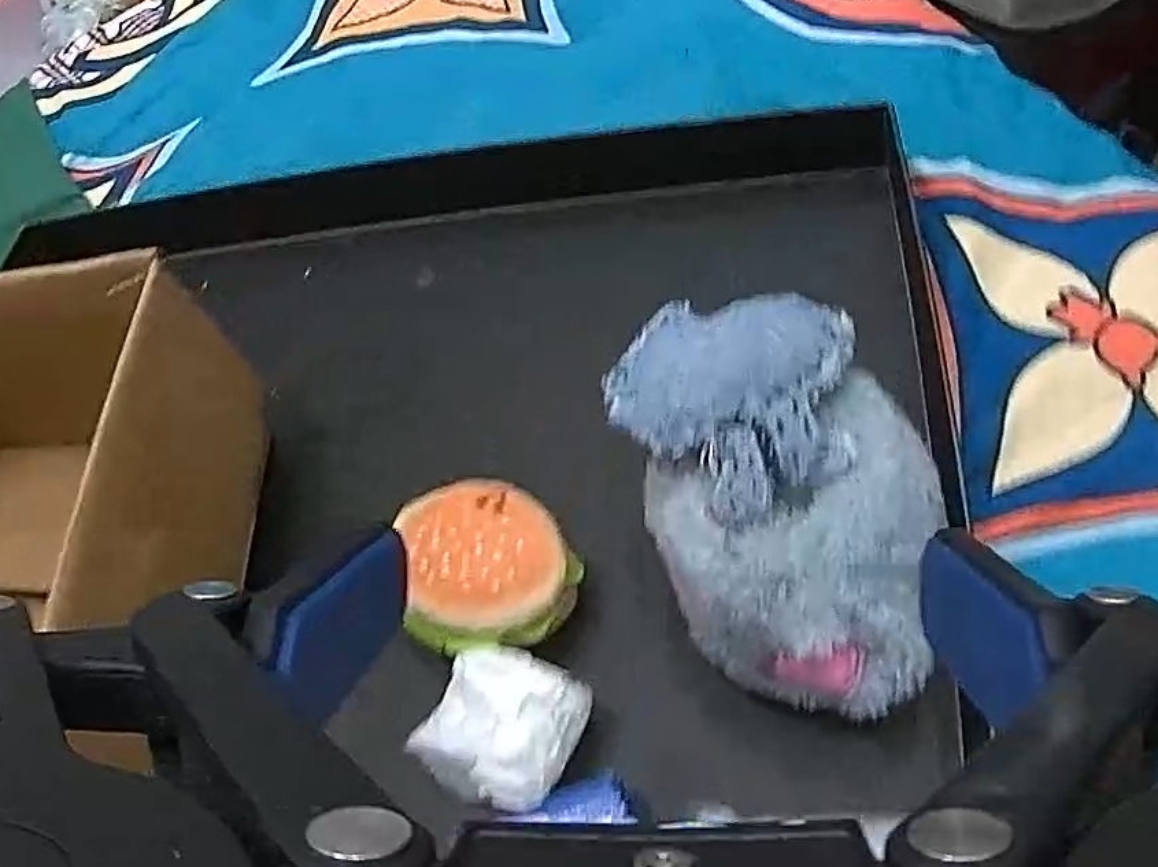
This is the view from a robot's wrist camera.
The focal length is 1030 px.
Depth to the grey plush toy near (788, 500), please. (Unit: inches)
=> 8.9 inches
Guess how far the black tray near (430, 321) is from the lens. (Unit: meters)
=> 0.361 meters
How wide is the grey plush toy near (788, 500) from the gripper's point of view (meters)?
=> 0.067 meters
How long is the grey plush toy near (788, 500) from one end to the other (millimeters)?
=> 105 millimeters
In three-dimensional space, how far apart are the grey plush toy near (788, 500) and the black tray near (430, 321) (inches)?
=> 7.0 inches
